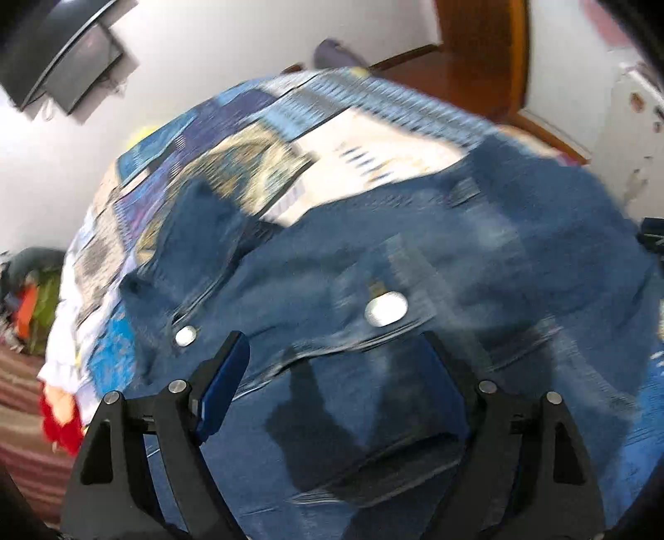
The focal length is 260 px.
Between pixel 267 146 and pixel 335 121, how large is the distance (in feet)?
0.280

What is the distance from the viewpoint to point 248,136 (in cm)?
29.7

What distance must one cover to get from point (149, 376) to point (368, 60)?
1.920 metres

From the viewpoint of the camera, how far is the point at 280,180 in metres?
0.238

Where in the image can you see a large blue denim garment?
[415,258]

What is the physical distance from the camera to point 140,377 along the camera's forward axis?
0.762ft

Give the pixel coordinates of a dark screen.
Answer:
(35, 45)

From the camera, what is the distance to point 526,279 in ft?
0.352

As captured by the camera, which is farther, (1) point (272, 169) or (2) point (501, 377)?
(1) point (272, 169)

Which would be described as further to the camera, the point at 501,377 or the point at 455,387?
the point at 501,377

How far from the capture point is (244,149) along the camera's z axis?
10.95 inches

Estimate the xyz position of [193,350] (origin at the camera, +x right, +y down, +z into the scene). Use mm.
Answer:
(-129, 77, 201)

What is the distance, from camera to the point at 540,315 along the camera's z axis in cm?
10.2

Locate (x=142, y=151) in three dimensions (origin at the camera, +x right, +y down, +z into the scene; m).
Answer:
(-0.481, -0.293, 0.462)

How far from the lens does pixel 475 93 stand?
1049 mm

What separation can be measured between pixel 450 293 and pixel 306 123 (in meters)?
0.268

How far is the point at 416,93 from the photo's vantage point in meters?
0.267

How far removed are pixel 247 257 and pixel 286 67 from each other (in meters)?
1.459

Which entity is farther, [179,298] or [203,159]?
[203,159]
